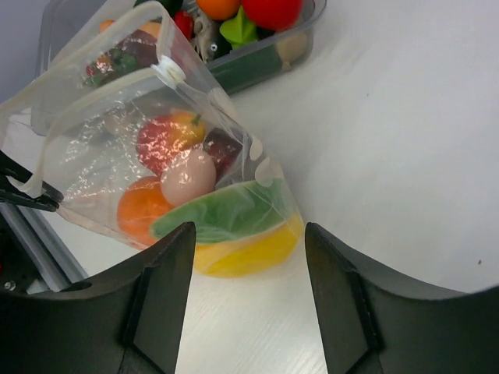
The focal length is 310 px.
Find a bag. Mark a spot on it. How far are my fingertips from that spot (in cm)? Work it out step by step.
Where the fingertips would meet: pixel (248, 230), depth ≈ 14.9 cm
Bag: pixel (146, 155), depth ≈ 26.0 cm
Ahead = object depth - fingertip depth = 26.0 - 14.9 = 11.1 cm
Right of the fingertips ≈ -8.9 cm
Down from the fingertips ≈ -4.9 cm
Total distance = √(ahead² + right² + down²) = √(11.1² + (-8.9)² + (-4.9)²) = 15.0 cm
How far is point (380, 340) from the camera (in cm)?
6.4
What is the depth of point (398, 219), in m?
0.322
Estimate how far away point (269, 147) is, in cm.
39.9
